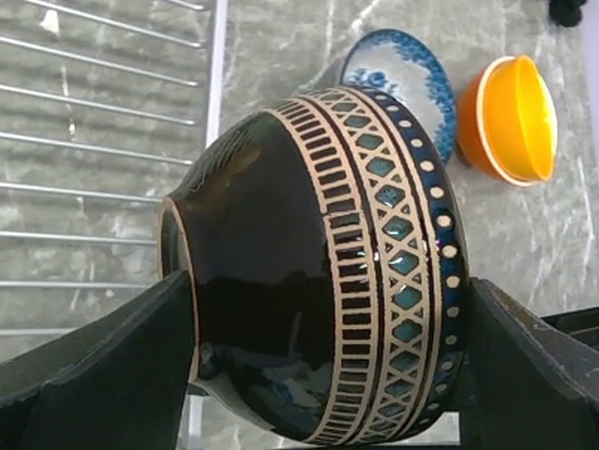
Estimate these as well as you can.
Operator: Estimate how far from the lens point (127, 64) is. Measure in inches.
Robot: roughly 15 inches
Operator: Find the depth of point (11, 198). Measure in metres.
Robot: roughly 0.33 metres
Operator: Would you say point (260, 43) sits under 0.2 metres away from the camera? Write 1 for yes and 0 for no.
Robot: 0
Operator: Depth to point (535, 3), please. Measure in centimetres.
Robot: roughly 63 centimetres
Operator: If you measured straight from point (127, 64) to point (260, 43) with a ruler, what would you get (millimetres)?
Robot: roughly 100 millimetres
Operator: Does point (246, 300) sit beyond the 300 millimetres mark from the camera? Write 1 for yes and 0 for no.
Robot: 0
